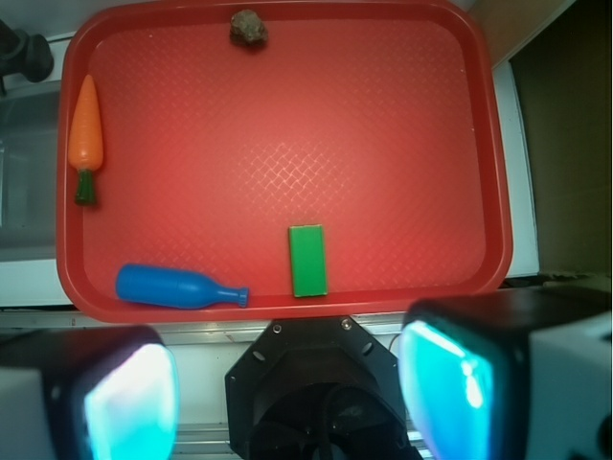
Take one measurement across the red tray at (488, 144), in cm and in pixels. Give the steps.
True size ≈ 42.3 cm
Opposite edges: (58, 165), (502, 150)
Apparent size = √((502 - 58)² + (165 - 150)²) = 444 px
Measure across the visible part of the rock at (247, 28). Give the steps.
True size ≈ 3.3 cm
Opposite edges: (230, 28), (265, 28)
Apparent size = 265 - 230 = 35 px
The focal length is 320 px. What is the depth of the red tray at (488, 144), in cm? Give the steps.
Distance = focal length · true size / apparent size = 320 · 42.3 / 444 = 30.5 cm
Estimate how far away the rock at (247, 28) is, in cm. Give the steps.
Distance = focal length · true size / apparent size = 320 · 3.3 / 35 = 30.2 cm
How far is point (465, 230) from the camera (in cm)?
30.3
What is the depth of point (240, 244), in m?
0.293
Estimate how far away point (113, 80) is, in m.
0.297
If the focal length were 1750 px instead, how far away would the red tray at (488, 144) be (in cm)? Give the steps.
Distance = focal length · true size / apparent size = 1750 · 42.3 / 444 = 166.7 cm
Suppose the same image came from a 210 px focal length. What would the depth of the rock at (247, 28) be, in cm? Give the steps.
Distance = focal length · true size / apparent size = 210 · 3.3 / 35 = 19.8 cm
